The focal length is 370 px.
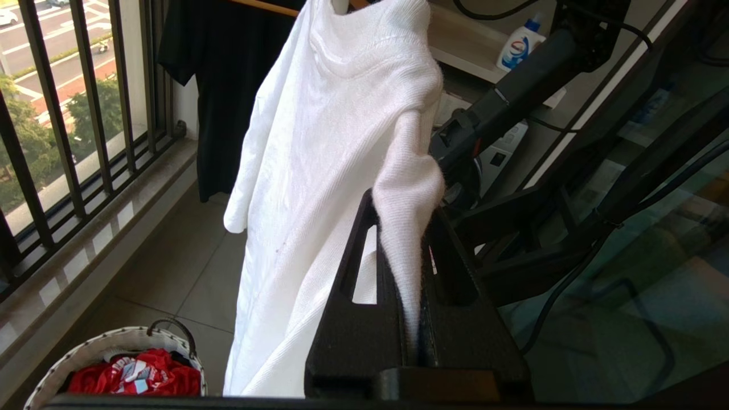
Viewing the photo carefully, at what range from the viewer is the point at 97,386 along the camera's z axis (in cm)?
85.8
